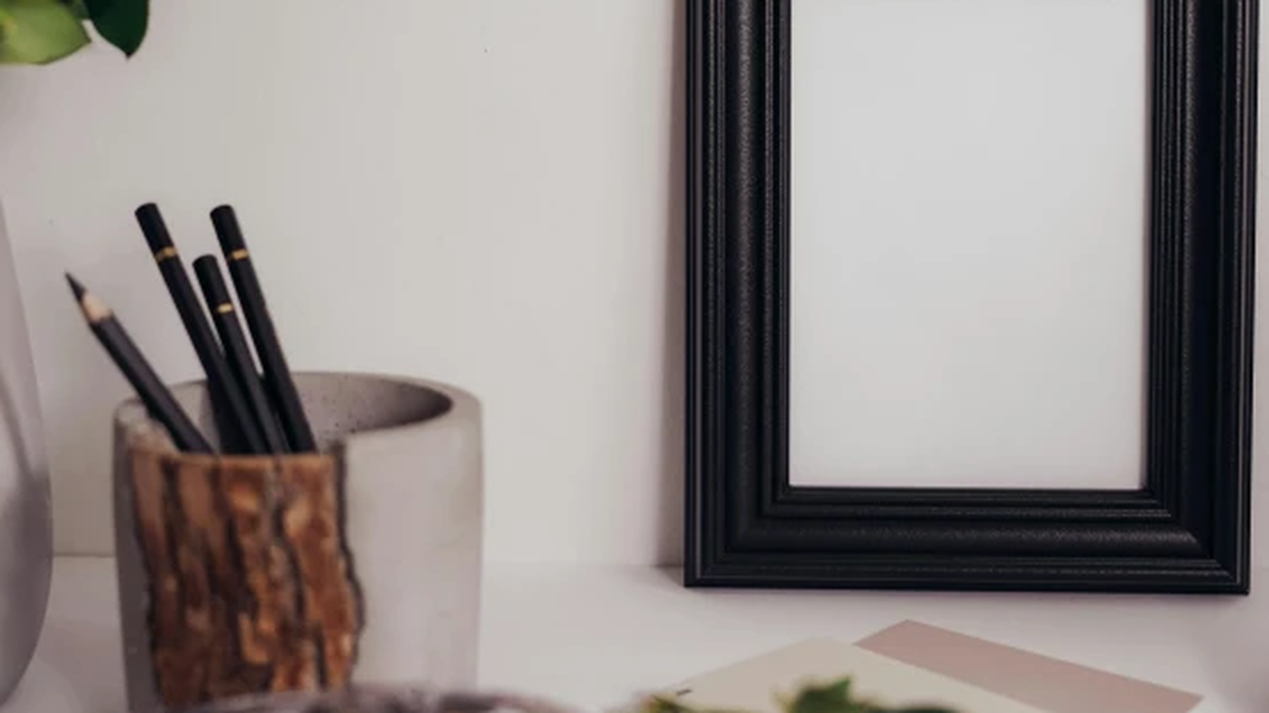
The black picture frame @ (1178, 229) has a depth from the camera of 743 mm.
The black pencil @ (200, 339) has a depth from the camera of 634 mm.
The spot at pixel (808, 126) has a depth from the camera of 752 mm.
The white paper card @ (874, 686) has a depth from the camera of 641 mm.
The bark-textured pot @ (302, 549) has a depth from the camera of 568 mm.
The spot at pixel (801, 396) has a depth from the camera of 752 mm.
